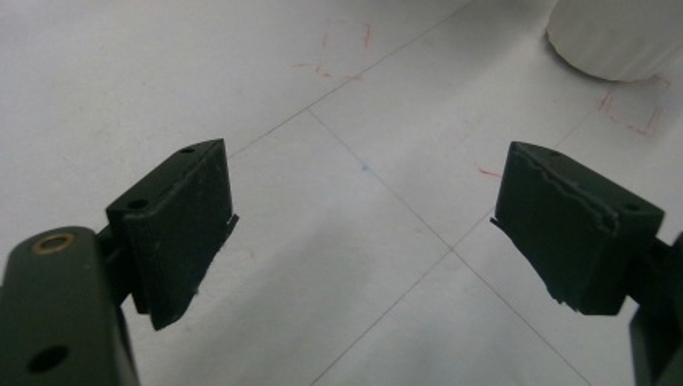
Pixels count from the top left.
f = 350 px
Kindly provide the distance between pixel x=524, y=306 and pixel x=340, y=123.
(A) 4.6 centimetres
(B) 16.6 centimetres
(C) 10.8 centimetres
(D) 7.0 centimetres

C

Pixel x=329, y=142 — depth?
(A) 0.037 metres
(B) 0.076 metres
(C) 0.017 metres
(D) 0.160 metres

D

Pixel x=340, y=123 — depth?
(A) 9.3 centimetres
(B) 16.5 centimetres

B

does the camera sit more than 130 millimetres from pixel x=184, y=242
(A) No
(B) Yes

A

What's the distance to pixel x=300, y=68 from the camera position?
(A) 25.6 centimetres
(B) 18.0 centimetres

B

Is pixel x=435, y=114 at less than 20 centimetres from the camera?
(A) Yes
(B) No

A

